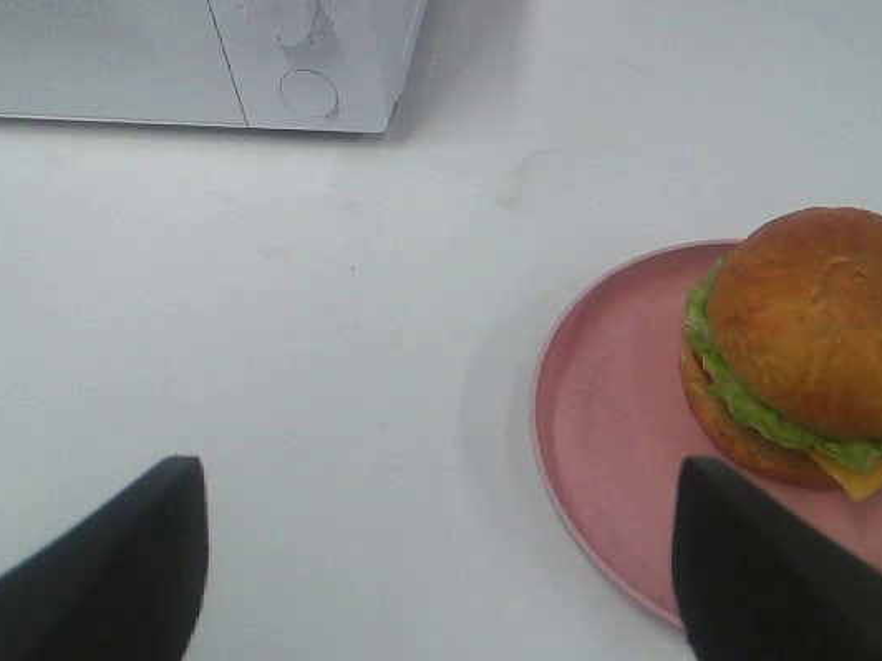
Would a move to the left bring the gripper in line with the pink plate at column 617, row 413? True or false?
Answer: false
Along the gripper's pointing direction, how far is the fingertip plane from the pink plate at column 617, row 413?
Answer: 245 millimetres
